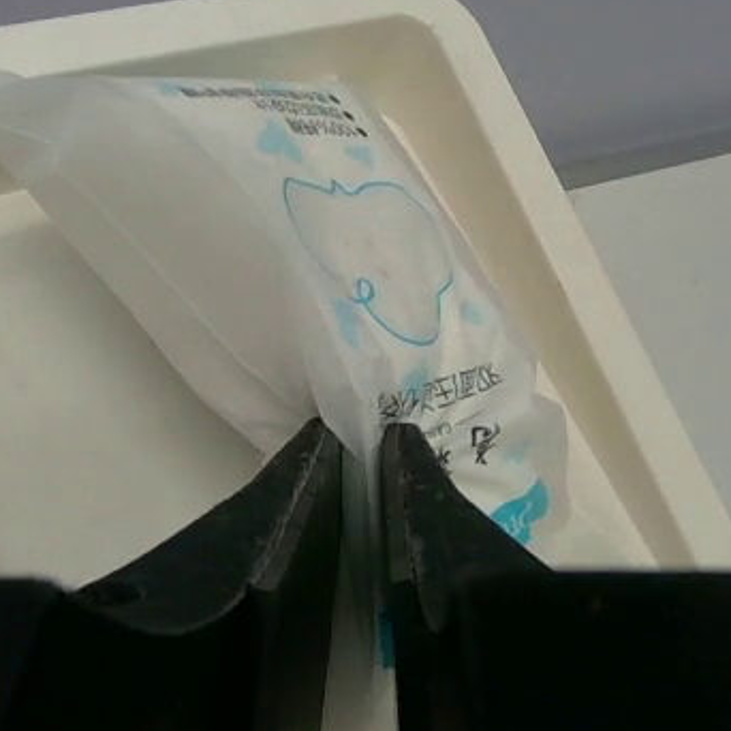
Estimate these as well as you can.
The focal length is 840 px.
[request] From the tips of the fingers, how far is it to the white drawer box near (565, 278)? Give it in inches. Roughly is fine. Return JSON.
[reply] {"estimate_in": 3}
